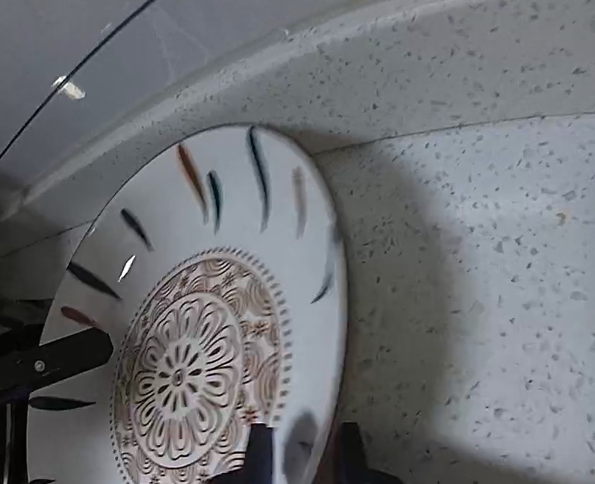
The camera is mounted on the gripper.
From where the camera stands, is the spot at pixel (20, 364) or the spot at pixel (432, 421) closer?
The spot at pixel (432, 421).

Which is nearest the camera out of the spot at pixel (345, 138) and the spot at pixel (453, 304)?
The spot at pixel (453, 304).

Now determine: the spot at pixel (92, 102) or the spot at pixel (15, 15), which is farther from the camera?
The spot at pixel (92, 102).

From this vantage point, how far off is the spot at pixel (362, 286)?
15.1 cm.

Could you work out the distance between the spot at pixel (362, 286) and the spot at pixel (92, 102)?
17.4 cm.

